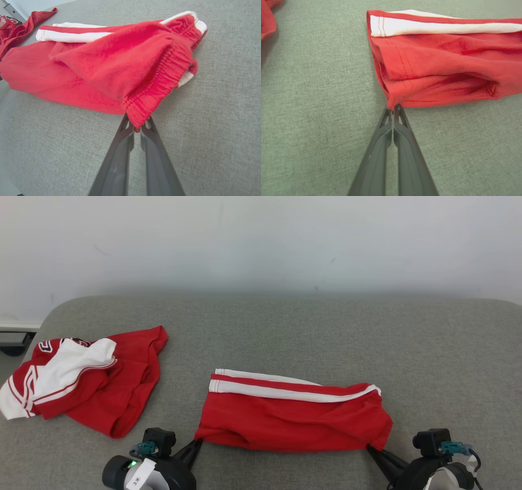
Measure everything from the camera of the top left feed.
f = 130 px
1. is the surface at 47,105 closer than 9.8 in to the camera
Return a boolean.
True
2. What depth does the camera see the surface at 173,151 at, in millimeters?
107 mm.
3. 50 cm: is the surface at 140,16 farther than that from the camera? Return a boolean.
False
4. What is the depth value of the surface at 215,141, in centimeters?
Maybe 9.9 cm.
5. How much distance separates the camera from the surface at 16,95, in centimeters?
Estimated at 23.4 cm.
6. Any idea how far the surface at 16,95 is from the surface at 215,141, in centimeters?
They're about 29.4 cm apart.
